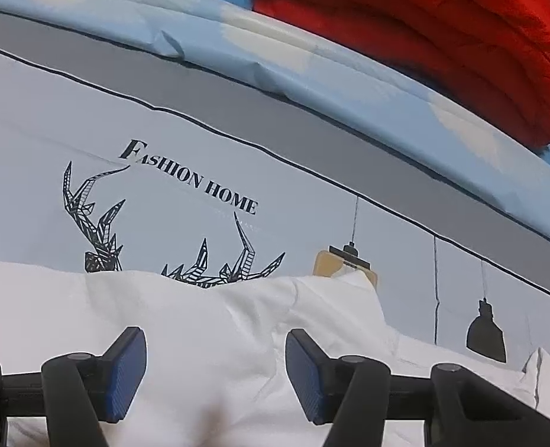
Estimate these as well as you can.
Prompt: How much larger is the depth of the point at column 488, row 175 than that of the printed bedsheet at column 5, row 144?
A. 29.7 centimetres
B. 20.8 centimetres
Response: B

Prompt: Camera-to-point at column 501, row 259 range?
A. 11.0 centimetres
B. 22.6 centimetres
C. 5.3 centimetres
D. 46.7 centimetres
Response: D

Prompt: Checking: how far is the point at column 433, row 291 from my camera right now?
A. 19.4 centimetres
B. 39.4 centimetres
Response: B

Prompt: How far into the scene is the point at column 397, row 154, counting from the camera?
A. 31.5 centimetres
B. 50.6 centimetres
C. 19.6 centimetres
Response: B

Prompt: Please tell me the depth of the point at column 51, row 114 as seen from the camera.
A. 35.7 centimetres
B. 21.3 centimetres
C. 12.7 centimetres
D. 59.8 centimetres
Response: A

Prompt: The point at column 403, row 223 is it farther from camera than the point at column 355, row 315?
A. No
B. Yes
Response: B

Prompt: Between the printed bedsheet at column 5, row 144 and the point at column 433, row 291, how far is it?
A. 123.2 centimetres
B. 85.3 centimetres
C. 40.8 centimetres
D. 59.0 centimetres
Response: C

